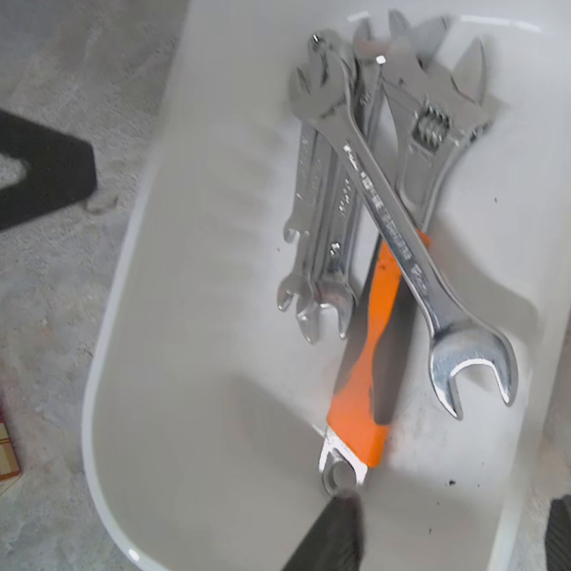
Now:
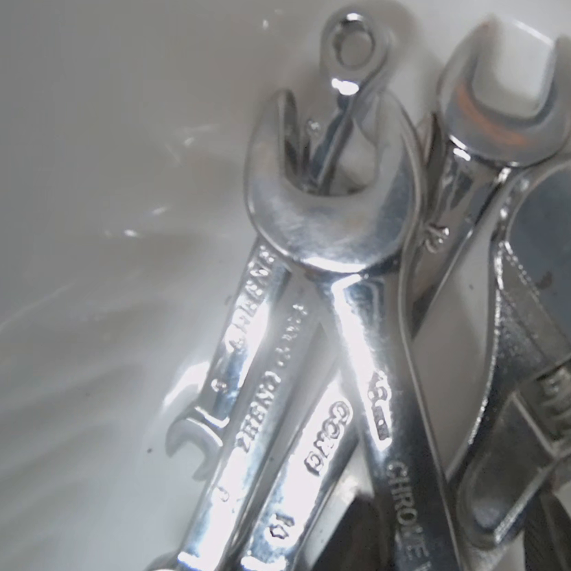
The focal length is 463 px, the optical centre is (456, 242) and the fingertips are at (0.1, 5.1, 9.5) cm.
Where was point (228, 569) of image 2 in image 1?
[317, 278]
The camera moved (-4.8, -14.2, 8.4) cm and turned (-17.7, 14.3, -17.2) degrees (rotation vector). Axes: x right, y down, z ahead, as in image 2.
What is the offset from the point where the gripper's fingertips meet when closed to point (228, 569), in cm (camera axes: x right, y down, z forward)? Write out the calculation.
Same point in image 1: (317, 278)
Lens distortion: small
Without the rotation = (317, 278) rotated by (17.7, -14.3, 17.2) degrees = (188, 60)
Disparity in y = 60 − 569 = -509 px
Pixels from centre = 60 − 242 = -182 px
Depth = (focal length × move down − pixels from centre × move ahead) ÷ disparity = (463 × (-14.2) − (-182) × 8.4) ÷ (-509) = (-6574.6 − (-1528.8)) ÷ (-509) = -5045.8 ÷ (-509) = 9.9 cm
Right of the camera ≈ -4.9 cm
Down from the camera ≈ 6.5 cm
From the fingertips = (right, down, depth) − fingertips = (-4.9, 6.5, 9.9) − (0.1, 5.1, 9.5) = (-5.0, 1.4, 0.4) cm
Between the fingers? maybe
